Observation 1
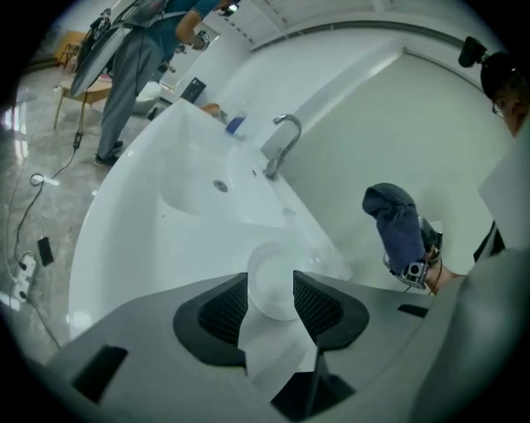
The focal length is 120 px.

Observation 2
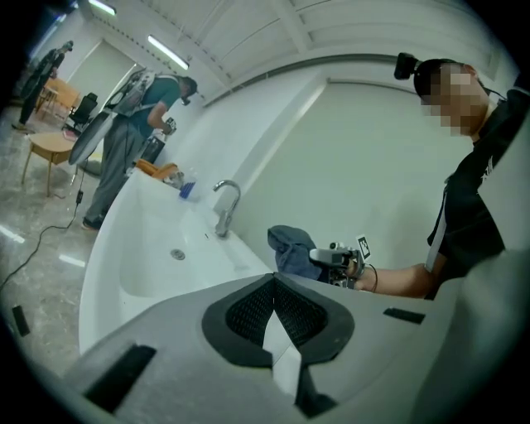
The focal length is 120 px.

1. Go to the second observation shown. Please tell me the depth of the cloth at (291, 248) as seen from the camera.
Roughly 21.7 cm.
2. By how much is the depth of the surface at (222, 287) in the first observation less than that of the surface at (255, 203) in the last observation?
79.7 cm.
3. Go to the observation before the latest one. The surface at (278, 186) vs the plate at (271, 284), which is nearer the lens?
The plate at (271, 284).
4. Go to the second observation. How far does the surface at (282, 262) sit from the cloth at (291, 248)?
Roughly 3.3 cm.
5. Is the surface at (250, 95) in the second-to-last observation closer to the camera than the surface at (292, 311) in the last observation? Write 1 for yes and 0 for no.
0
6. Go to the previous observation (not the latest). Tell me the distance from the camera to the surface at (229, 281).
Roughly 8.0 cm.
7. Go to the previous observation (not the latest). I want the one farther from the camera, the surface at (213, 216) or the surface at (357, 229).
The surface at (357, 229).
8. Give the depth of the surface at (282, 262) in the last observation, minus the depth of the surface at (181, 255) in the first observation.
10.3 cm.
